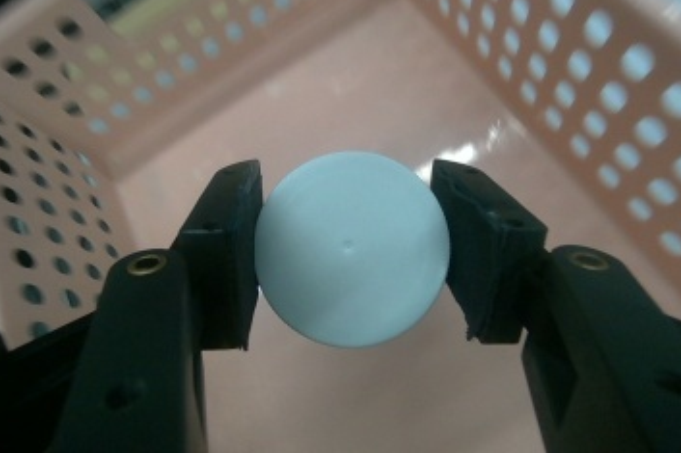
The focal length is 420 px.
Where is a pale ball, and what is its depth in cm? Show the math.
Location: (352, 249)
Opposite edges: (352, 151), (352, 347)
Size in pixels = 347 − 151 = 196 px
Actual size ≈ 4.6 cm
Distance = focal length × actual size / size in pixels = 420 × 4.6 / 196 = 9.9 cm
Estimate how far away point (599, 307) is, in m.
0.064
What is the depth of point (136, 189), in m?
0.242
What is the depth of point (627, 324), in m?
0.061
